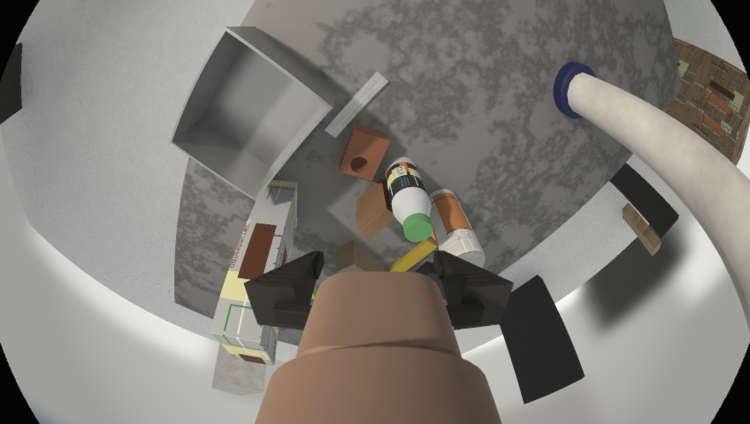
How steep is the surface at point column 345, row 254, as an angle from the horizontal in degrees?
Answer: 90
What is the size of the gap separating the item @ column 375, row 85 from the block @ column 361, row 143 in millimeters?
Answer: 5
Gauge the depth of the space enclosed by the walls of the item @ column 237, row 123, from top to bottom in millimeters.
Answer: 70
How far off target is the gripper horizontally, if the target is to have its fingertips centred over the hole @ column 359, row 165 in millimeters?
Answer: 36
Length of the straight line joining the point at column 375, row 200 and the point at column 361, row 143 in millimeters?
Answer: 81
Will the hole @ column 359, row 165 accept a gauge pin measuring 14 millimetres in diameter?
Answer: Yes
